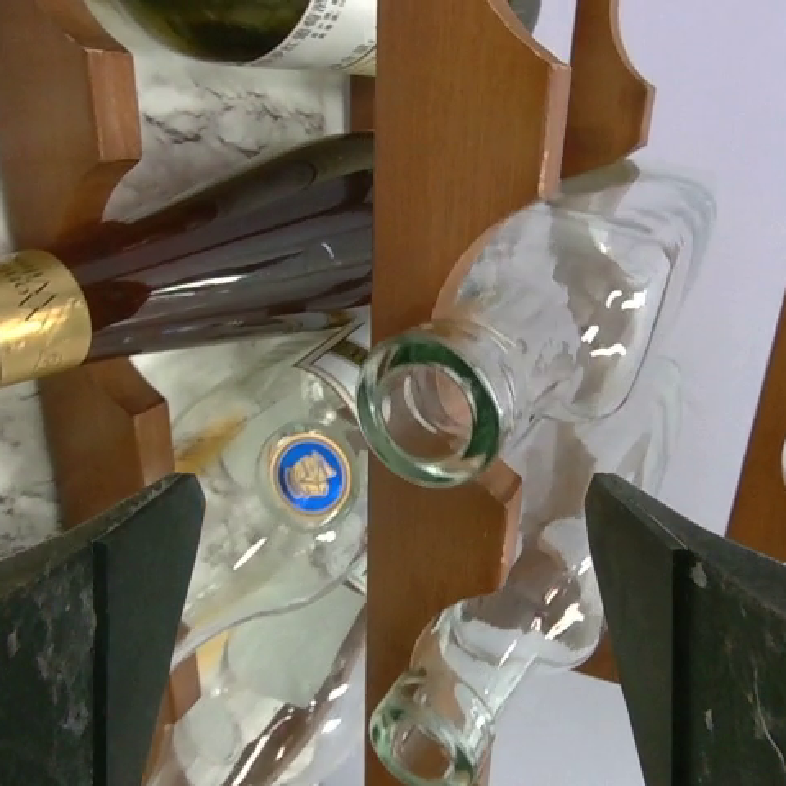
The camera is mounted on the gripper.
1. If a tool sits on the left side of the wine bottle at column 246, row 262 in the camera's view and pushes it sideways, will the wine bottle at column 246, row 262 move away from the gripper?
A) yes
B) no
B) no
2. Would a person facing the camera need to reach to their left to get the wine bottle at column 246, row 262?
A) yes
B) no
B) no
